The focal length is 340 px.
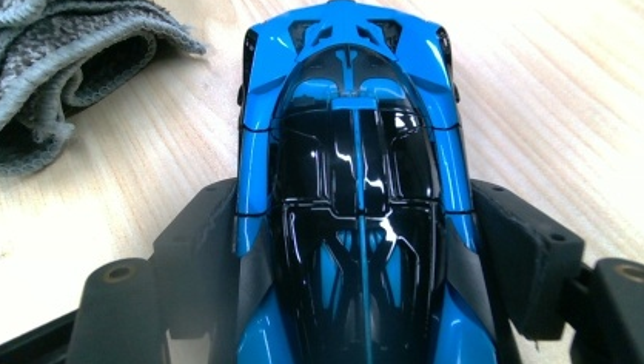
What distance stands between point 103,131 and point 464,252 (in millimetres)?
130

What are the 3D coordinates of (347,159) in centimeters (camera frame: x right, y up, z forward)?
(0.5, 0.5, 7.3)

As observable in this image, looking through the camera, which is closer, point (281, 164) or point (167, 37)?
point (281, 164)

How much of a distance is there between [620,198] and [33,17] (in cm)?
18.4

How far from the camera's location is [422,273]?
0.068m

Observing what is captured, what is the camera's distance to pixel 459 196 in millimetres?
79

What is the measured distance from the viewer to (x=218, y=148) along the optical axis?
4.77 inches

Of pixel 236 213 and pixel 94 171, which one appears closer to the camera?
pixel 236 213

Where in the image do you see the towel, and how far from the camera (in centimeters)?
(63, 65), 9.6 centimeters

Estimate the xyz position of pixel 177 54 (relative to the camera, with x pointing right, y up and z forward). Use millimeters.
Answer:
(-60, 53, 139)

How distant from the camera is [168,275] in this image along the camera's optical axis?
62 millimetres

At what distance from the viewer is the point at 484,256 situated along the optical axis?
74 mm

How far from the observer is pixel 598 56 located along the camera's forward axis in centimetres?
13.2

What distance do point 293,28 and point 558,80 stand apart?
0.104 meters

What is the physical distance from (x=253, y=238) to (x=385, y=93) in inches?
1.91

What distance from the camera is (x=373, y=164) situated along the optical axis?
73 mm

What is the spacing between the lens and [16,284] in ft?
0.344

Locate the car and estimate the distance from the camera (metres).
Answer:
(356, 187), 0.071 metres

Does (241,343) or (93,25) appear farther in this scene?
(93,25)
